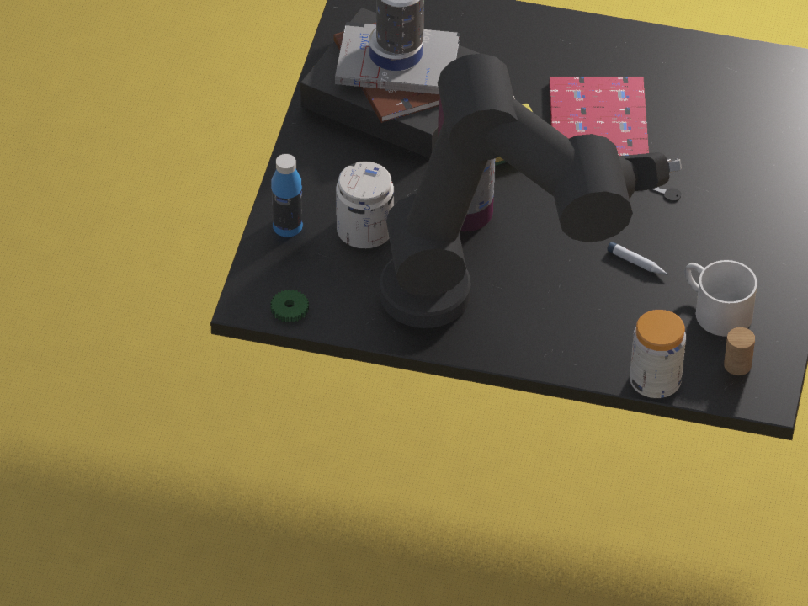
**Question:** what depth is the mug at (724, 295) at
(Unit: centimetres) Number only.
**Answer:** 514

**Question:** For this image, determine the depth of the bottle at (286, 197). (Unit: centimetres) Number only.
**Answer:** 515

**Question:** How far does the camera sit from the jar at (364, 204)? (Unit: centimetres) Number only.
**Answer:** 513

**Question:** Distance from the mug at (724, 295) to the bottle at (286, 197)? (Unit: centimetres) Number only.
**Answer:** 68

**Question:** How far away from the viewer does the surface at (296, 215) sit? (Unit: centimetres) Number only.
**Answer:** 519

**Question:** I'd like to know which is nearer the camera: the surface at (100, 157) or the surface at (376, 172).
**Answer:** surface at (376, 172)

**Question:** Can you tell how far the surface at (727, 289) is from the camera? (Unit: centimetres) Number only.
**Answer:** 514

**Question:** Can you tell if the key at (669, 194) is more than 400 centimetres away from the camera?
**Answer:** yep

